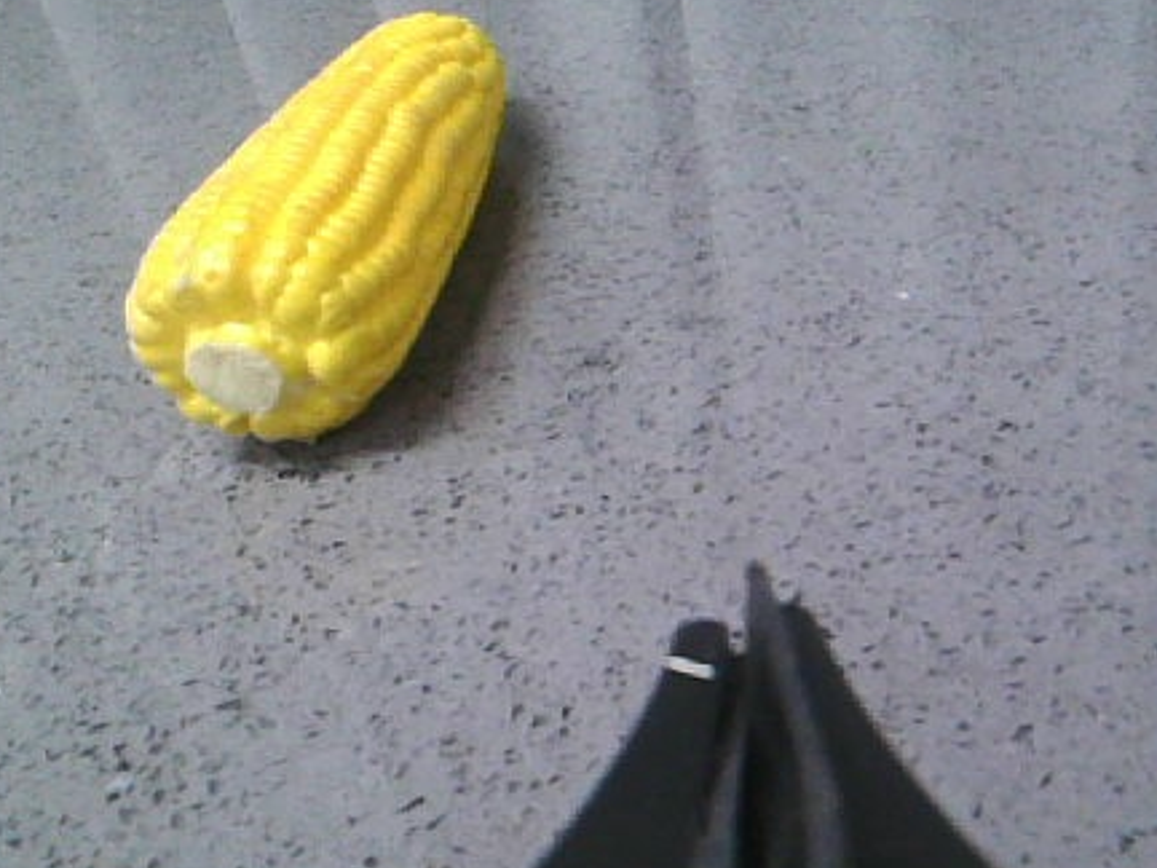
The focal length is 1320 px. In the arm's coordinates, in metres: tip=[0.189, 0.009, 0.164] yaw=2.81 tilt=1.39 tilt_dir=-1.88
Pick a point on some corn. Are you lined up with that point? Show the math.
Corn: pixel (287, 290)
Spot straight below the gripper: below the image
Error right in the image: about -0.084 m
Error up in the image: about 0.124 m
Image right, in the arm's axes = (cos(yaw), sin(yaw)) = (cos(2.81), sin(2.81)) = (-0.946, 0.326)
Image up, in the arm's axes = (-sin(yaw), cos(yaw)) = (-0.326, -0.946)
Move = error right * image right + error up * image up = -0.084 * (-0.946, 0.326) + 0.124 * (-0.326, -0.946) = (0.039, -0.145) m
New position = tip + move = (0.189, 0.009) + (0.039, -0.145) = (0.228, -0.136) m
Distance to move = sqrt(0.039^2 + (-0.145)^2) = 0.150 m
Lined up (within 0.02 m)? 0.150 >= 0.02, so no
